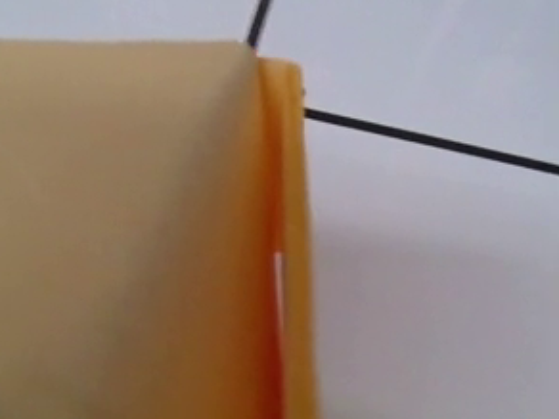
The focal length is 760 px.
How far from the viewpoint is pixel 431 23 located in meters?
0.252

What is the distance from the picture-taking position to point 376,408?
16.6 cm

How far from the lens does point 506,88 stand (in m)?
0.237

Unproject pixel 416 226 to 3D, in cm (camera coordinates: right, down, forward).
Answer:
(3.6, 0.5, 20.0)

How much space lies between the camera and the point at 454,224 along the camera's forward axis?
20.2 centimetres

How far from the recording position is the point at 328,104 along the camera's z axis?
22.4cm

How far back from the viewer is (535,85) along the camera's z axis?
9.43 inches

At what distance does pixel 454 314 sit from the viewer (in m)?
0.185

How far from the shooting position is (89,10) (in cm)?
23.8

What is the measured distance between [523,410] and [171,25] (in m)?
0.151

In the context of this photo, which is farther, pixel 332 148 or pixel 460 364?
pixel 332 148

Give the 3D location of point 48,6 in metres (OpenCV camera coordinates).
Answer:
(-0.070, -0.061, 0.237)

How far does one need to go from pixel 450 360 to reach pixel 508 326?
1.9cm

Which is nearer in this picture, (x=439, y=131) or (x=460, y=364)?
(x=460, y=364)

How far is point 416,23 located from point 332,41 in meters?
0.030

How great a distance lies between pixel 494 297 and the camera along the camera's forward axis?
0.189 metres

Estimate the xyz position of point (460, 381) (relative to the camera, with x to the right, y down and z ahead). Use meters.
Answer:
(0.042, 0.040, 0.173)

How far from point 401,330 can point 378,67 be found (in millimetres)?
90

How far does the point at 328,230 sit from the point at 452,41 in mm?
89

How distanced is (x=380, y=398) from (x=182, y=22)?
5.22 inches
